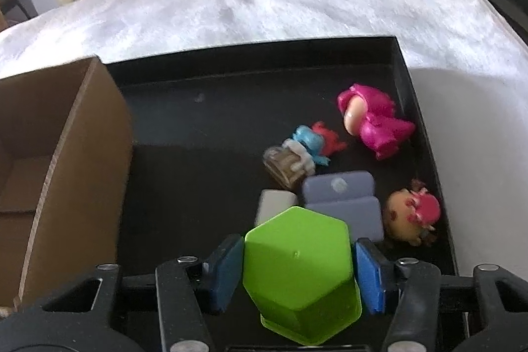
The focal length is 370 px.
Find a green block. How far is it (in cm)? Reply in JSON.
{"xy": [298, 278], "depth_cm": 12.0}
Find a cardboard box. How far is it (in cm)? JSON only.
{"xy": [23, 187], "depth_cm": 26.5}
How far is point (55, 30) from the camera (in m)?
0.56
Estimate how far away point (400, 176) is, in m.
0.25
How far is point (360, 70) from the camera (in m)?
0.34
